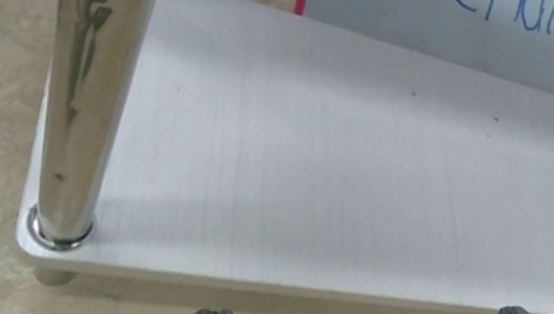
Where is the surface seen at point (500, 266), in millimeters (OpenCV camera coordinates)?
(153, 75, 428)

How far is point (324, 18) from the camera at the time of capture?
0.49m

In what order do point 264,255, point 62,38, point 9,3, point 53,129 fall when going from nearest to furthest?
point 62,38 < point 53,129 < point 264,255 < point 9,3

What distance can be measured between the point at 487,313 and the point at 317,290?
124mm

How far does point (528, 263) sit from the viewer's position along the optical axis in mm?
437

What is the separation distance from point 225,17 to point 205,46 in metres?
0.03

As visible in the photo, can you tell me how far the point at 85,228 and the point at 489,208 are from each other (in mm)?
266

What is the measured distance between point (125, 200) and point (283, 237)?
8.8 centimetres

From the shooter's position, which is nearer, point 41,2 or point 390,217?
point 390,217

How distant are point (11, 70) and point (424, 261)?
0.940ft

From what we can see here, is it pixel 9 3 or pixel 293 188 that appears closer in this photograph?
pixel 293 188

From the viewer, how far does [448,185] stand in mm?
445

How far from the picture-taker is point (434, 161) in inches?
17.72

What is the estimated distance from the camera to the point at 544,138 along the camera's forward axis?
0.50 m

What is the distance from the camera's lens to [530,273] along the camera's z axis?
0.43 meters

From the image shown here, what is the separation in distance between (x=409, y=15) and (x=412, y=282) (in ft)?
0.71

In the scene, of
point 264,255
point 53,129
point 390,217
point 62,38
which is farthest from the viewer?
point 390,217

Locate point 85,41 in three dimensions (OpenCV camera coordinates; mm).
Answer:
(-55, -33, 209)

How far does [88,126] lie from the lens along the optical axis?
0.25 metres

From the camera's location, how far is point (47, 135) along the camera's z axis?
0.869 feet

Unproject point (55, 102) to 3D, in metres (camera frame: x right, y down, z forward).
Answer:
(-0.074, -0.018, 0.242)

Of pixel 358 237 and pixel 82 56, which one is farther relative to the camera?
pixel 358 237

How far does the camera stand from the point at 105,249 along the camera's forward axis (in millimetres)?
348
